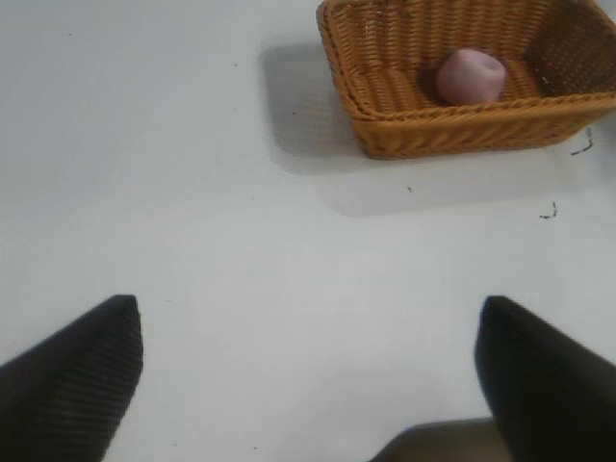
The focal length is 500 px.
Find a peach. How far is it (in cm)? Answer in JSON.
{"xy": [470, 76], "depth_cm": 44.7}
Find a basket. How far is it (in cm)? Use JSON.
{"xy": [462, 112], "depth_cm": 36.8}
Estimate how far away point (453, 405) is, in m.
0.317
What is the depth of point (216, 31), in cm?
54.3
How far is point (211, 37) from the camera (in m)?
0.537
